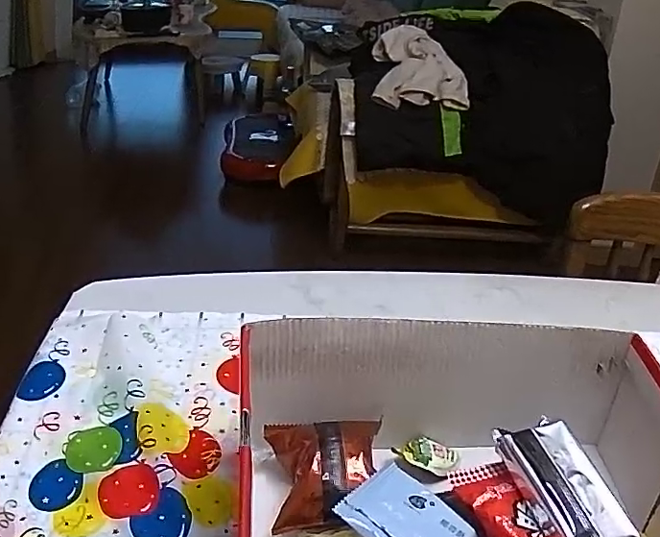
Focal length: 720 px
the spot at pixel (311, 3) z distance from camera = 176 in
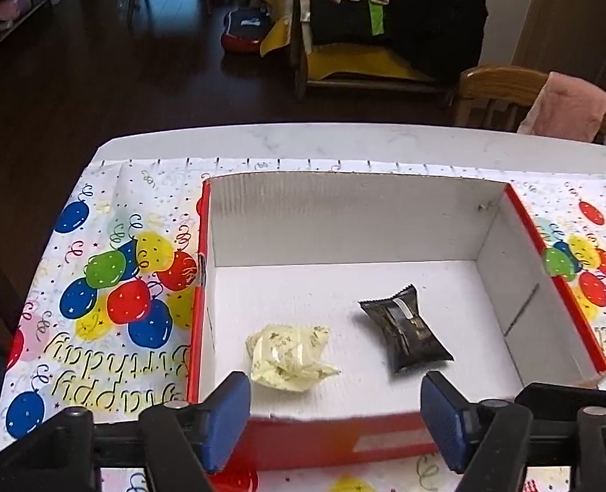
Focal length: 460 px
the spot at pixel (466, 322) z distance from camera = 17 in
